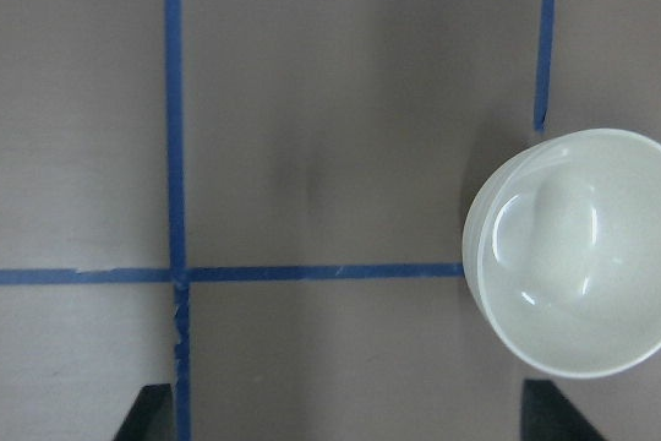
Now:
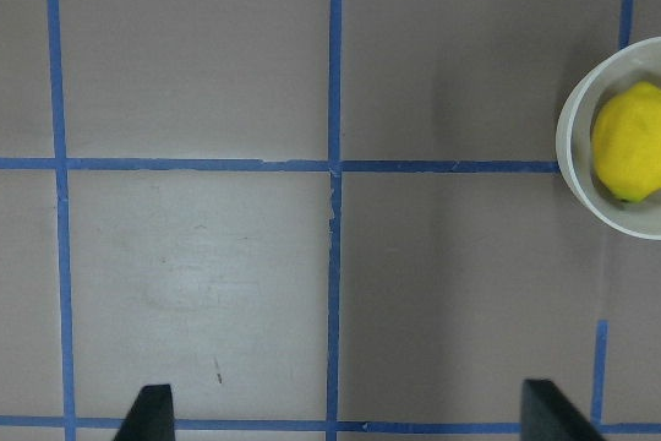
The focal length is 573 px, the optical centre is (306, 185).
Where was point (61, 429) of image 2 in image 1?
out of view
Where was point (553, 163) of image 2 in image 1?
[458, 265]
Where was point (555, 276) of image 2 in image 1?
[459, 400]
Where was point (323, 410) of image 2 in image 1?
out of view
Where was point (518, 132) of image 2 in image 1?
[415, 228]
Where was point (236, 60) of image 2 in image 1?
[36, 133]
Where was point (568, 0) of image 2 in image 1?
[476, 66]
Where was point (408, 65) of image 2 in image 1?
[276, 143]
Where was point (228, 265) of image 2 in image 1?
[31, 411]
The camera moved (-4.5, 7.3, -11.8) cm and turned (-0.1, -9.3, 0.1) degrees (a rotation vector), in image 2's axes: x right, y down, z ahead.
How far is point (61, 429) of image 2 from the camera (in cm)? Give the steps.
Match in image 1: out of view, so can't triangulate
Estimated depth ≈ 52.9 cm
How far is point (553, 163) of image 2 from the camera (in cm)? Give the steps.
Match in image 1: (458, 265)
Lens distortion: small
Corrected for the turn = (458, 265) rotated by (0.1, 9.3, -0.1) degrees = (563, 268)
Disparity in y = 268 − 163 = 105 px
Pixels from centre = 268 − 185 = 83 px
Depth = (focal length × move down − pixels from centre × move ahead) / disparity = (573 × 7.3 − 83 × (-11.8)) / 105 = (4182.9 − (-979.4)) / 105 = 5162.3 / 105 = 49.2 cm
